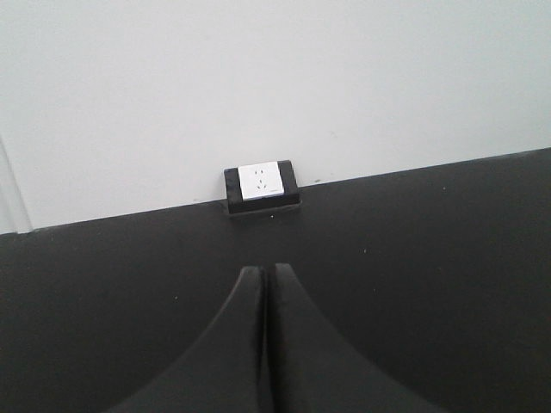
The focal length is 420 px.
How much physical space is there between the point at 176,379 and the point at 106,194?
90.5 cm

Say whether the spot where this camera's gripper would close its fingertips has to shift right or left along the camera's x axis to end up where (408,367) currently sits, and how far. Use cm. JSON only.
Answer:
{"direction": "right", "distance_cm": 15.0}

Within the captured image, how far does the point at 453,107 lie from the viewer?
921 millimetres

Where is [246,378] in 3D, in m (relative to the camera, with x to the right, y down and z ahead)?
(-0.003, 0.030, 0.066)

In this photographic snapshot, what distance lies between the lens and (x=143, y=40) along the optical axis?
2.653ft

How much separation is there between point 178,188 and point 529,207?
0.667 m

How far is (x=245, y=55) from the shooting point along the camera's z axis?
838mm

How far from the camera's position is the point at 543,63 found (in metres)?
0.906

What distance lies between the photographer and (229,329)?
82 mm

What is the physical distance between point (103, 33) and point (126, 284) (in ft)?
1.530

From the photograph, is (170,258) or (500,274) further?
(170,258)

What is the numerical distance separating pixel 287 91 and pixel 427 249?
41.9 centimetres

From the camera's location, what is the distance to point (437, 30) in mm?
854

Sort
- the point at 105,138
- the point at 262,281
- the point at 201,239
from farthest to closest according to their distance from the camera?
the point at 105,138 > the point at 201,239 > the point at 262,281

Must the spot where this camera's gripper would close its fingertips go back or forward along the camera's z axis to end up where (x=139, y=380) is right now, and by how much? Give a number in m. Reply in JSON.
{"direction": "forward", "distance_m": 0.359}

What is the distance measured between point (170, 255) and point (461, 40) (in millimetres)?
715

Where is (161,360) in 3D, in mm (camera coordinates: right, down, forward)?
(-121, 206, 503)

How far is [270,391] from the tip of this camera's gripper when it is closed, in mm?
369

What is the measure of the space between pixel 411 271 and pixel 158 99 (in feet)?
1.872

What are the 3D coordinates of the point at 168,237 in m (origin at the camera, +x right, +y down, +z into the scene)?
(-0.181, 0.095, 0.798)

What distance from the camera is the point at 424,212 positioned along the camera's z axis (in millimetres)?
756

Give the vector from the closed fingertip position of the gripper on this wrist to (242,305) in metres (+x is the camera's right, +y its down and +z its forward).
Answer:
(-0.005, -0.004, -0.028)

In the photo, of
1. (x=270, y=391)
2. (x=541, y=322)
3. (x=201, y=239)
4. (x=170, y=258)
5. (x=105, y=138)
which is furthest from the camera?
(x=105, y=138)

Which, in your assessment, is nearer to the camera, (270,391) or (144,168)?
(270,391)

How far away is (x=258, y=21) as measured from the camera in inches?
32.12

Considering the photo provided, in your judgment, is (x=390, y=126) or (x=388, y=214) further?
(x=390, y=126)

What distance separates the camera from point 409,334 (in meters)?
0.488
